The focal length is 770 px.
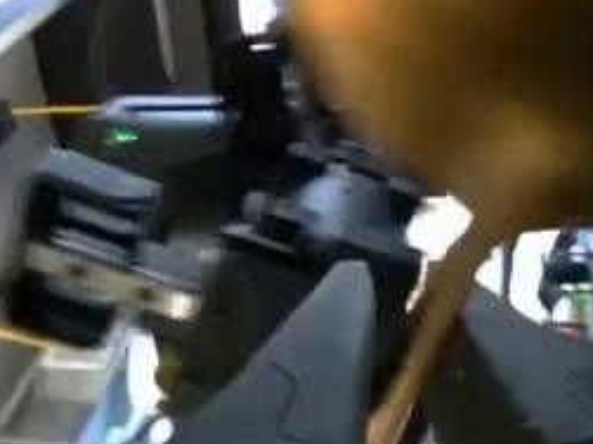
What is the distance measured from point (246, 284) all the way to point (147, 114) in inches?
5.14

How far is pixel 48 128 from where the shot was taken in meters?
4.02

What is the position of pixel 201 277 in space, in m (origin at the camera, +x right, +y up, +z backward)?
(-0.025, -0.015, -0.210)

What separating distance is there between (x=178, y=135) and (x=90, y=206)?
0.08 m

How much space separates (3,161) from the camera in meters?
3.67

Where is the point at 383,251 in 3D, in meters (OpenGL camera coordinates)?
(0.024, -0.008, -0.208)

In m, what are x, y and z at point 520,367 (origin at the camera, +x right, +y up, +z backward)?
(0.021, -0.014, -0.074)

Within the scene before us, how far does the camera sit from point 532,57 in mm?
73

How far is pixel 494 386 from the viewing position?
0.236 ft

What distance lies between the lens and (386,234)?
21.5cm

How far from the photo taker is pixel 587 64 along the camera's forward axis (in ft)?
0.23

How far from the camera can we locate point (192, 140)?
0.29 m

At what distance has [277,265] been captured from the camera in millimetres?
197

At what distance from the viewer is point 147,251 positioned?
218mm
